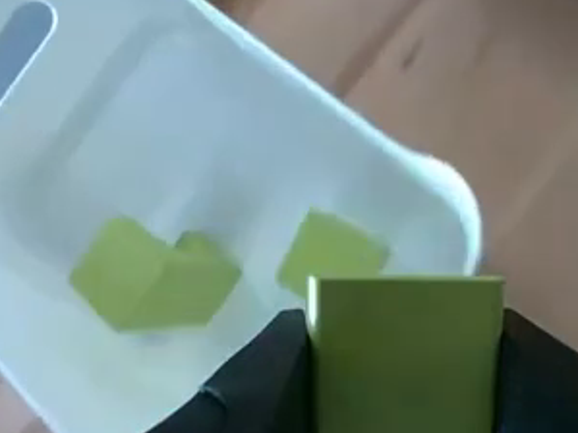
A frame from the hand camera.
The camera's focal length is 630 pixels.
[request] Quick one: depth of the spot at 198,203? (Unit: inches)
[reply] About 11.0 in
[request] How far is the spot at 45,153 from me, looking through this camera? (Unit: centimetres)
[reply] About 29.9 cm
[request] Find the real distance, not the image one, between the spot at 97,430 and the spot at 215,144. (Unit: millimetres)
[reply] About 128 mm
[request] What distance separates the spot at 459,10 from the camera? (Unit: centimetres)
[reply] About 25.7 cm
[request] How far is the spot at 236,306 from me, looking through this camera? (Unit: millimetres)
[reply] About 267 mm
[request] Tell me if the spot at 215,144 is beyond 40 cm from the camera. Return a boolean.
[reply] False
